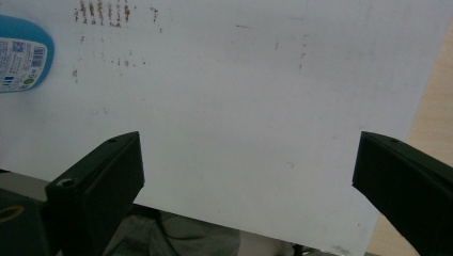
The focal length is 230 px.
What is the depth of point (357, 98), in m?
0.23
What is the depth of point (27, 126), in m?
0.32
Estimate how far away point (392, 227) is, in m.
0.26
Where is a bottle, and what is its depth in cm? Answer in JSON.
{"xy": [26, 41], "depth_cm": 25.1}
